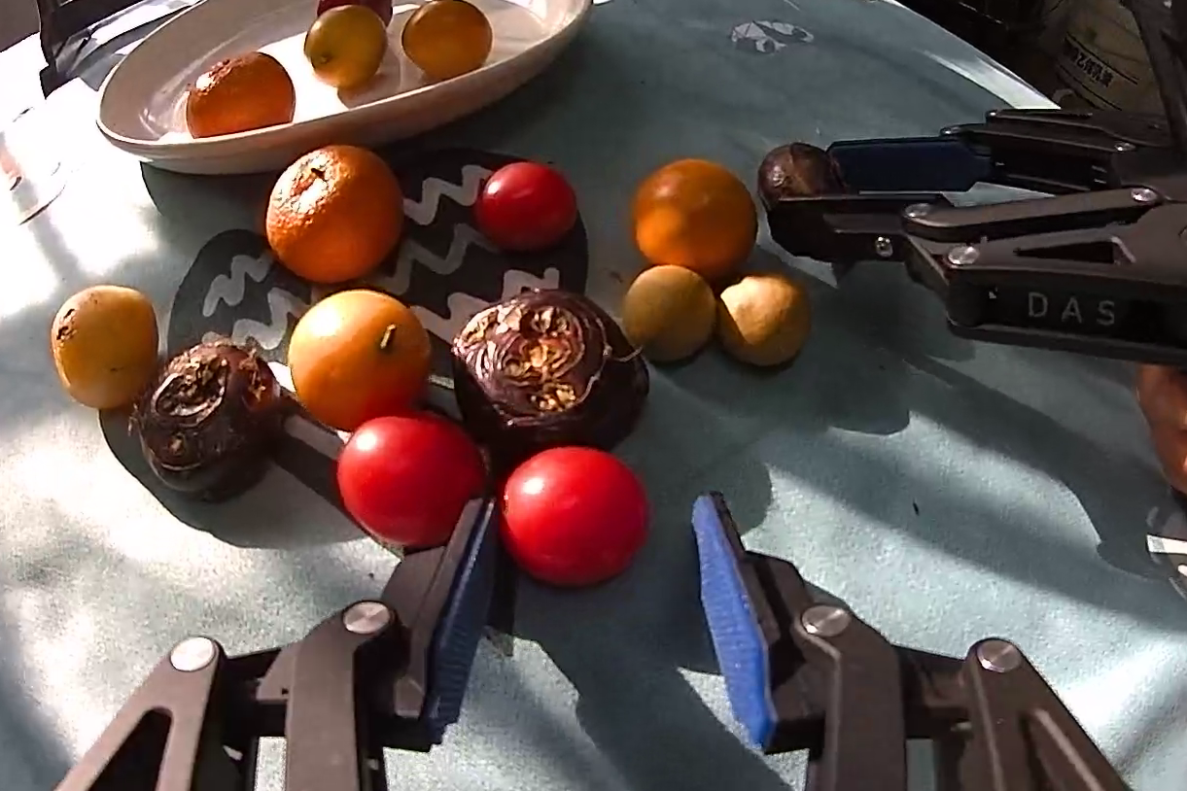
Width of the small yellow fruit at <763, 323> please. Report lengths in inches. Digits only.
1.0
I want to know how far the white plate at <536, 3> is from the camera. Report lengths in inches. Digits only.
11.4
